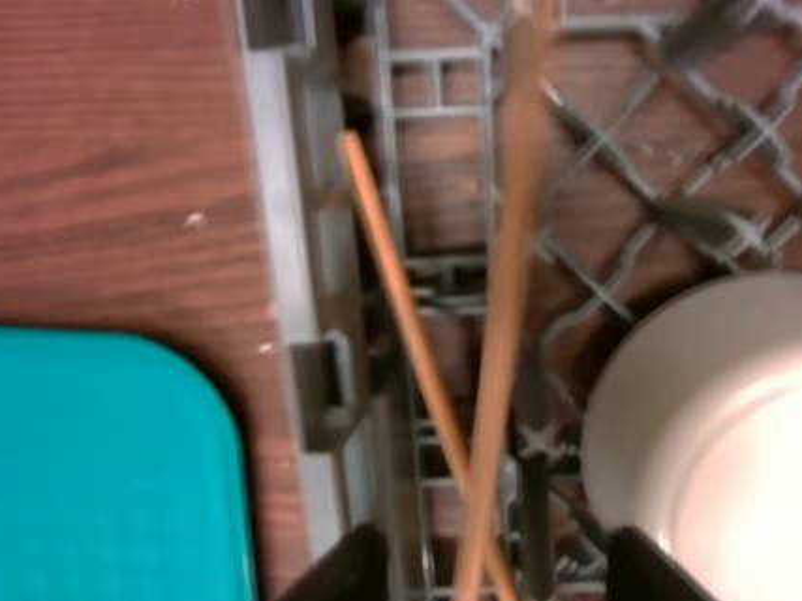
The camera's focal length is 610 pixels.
The white bowl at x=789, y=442 is located 10 centimetres from the end effector's fingertips.
